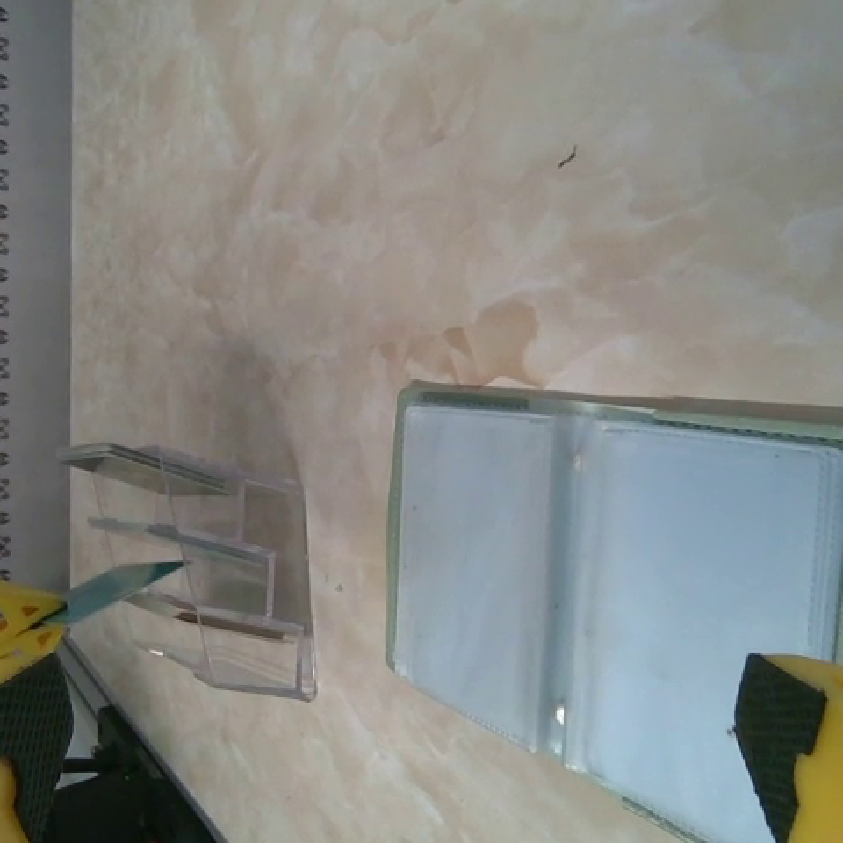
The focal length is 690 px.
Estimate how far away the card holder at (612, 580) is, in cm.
17.8
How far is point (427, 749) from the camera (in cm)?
24.7
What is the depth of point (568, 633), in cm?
18.9
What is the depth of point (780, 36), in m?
0.149
